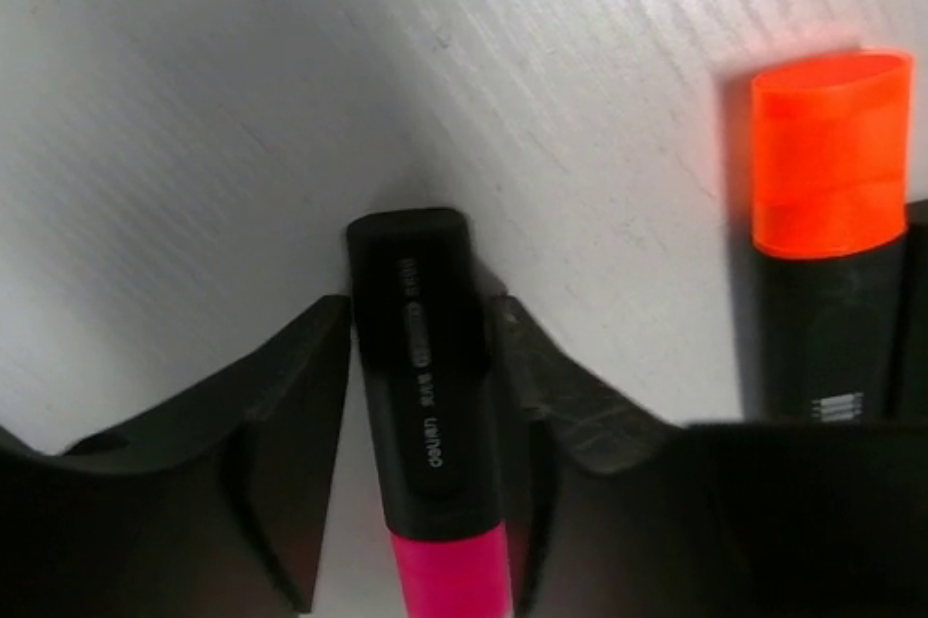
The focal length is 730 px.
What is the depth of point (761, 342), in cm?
14.7
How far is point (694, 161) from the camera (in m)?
0.137
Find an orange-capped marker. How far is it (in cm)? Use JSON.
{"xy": [831, 113], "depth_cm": 11.7}
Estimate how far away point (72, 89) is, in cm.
12.9
